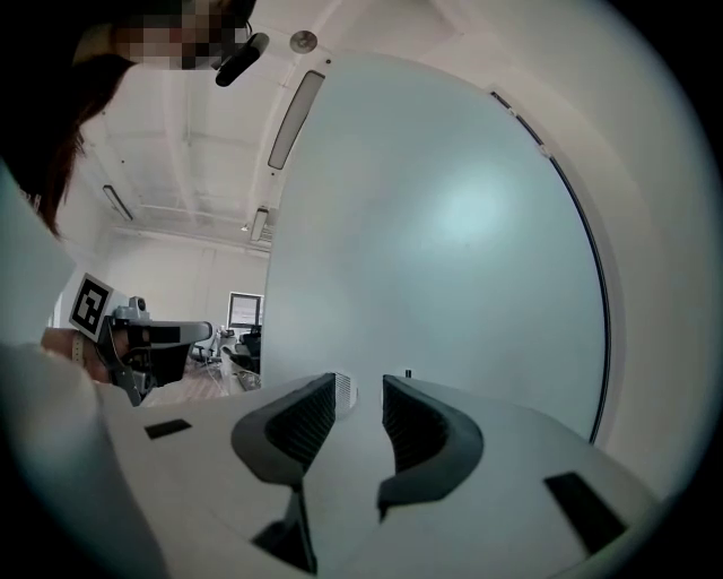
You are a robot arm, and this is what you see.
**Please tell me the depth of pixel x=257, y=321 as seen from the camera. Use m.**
Roughly 4.204 m.

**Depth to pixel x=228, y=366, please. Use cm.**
The camera is 114.9 cm from pixel x=228, y=366.

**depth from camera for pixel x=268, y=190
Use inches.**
Roughly 113.8 in from the viewpoint.

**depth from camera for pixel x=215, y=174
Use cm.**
222.8 cm, roughly.

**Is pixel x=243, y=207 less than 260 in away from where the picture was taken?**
Yes

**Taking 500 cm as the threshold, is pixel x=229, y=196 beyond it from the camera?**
No

